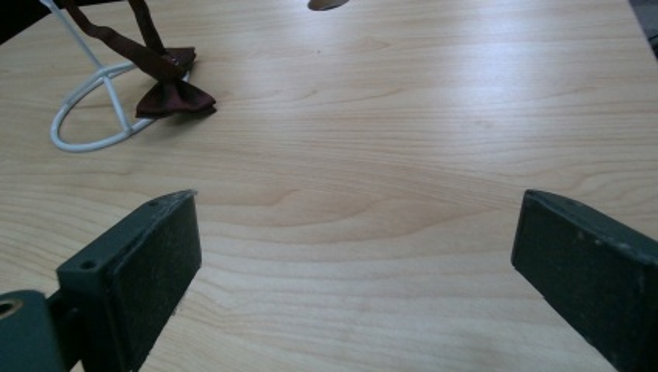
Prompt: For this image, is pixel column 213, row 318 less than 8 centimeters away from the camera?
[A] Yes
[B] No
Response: B

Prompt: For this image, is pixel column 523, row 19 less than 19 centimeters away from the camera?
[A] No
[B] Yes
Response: A

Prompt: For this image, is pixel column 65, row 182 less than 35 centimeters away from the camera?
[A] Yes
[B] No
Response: A

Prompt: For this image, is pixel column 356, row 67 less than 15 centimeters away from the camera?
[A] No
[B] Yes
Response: A

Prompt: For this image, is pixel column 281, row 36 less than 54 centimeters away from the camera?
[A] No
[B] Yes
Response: B

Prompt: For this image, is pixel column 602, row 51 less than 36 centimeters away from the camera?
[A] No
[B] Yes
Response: B

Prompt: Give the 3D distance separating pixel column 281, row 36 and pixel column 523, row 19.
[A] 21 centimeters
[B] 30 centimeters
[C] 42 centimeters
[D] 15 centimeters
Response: A

